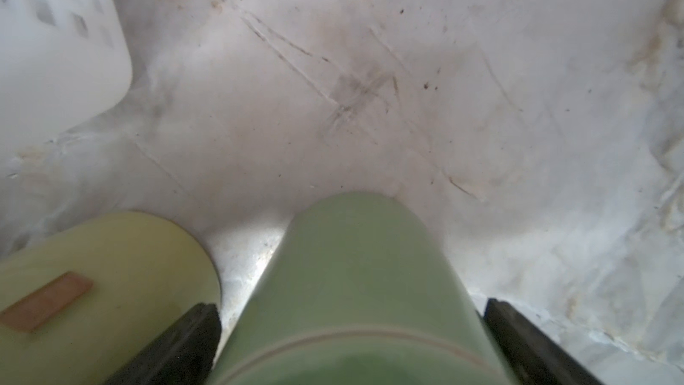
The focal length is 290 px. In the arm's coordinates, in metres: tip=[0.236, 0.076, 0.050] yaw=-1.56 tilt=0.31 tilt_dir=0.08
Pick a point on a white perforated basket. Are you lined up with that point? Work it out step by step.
White perforated basket: at (40, 56)
Where the gripper would land: (356, 255)
Error right in the image: about -0.076 m
Error up in the image: about 0.076 m
Image right, in the arm's axes = (cos(yaw), sin(yaw)) = (cos(-1.56), sin(-1.56)) = (0.011, -1.000)
Image up, in the arm's axes = (-sin(yaw), cos(yaw)) = (1.000, 0.011)
Move = error right * image right + error up * image up = -0.076 * (0.011, -1.000) + 0.076 * (1.000, 0.011) = (0.075, 0.077) m
Goal = tip + move = (0.236, 0.076) + (0.075, 0.077) = (0.311, 0.153) m
Length of the move = sqrt(0.075^2 + 0.077^2) = 0.107 m
Lined up (within 0.02 m)? 0.107 >= 0.02, so no
